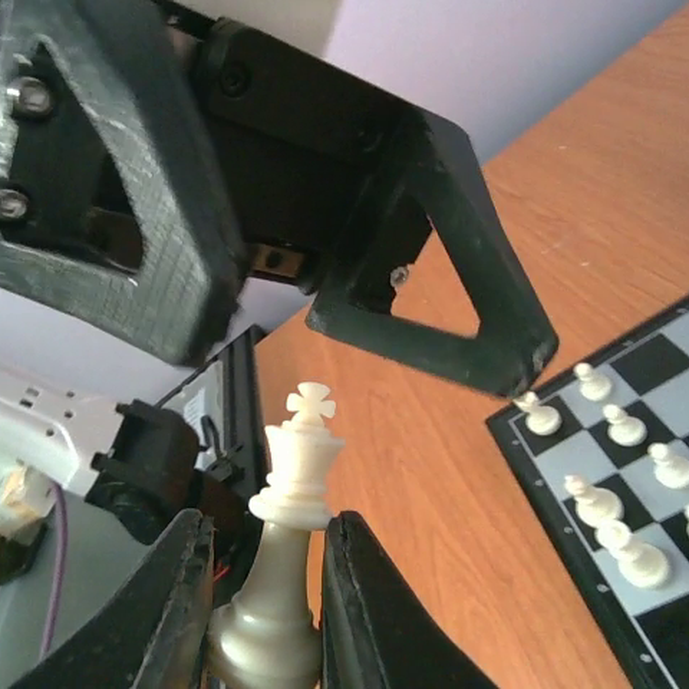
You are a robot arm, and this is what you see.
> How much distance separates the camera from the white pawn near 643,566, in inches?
9.7 inches
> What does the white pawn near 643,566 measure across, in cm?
1.7 centimetres
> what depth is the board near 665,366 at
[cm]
29.8 centimetres
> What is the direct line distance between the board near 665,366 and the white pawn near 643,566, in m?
0.111 metres
